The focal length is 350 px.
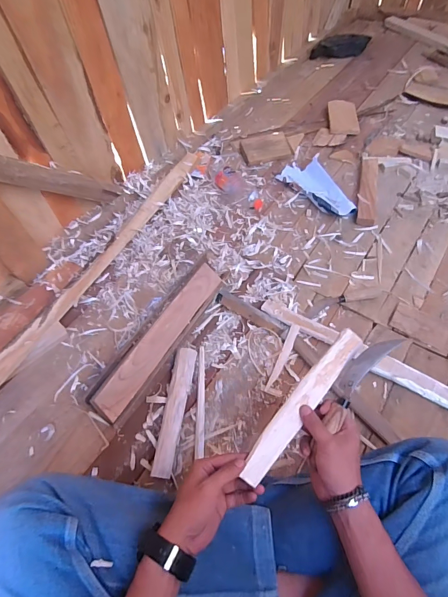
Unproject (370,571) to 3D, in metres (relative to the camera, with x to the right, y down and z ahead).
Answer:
(0.160, 0.297, 0.383)

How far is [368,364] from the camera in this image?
0.489 m

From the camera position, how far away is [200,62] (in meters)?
1.103

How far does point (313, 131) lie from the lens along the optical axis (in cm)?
120.7

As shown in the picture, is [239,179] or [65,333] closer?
[65,333]

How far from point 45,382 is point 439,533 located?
718 mm

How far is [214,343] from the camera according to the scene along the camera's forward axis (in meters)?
0.786

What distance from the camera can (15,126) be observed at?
0.741 m

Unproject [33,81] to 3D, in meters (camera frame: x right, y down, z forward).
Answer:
(-0.392, -0.444, 0.721)

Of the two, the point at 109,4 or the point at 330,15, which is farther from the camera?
the point at 330,15

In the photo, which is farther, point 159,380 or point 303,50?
point 303,50

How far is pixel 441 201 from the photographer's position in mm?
1014

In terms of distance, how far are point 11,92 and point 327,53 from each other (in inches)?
54.88

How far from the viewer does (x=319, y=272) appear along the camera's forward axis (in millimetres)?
883

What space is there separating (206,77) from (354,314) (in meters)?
0.908

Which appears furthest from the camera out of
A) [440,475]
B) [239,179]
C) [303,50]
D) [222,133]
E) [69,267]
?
[303,50]

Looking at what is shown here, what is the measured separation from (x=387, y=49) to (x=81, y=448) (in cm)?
193.9

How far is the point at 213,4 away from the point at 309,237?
2.489 feet

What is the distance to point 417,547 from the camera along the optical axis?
1.336 feet

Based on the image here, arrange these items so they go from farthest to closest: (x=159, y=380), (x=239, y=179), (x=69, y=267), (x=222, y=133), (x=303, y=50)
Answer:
(x=303, y=50) > (x=222, y=133) > (x=239, y=179) > (x=69, y=267) > (x=159, y=380)

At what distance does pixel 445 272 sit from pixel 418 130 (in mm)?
620

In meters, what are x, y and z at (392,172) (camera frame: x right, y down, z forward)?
(0.519, -0.388, 1.085)

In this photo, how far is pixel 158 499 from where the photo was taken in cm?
50.0
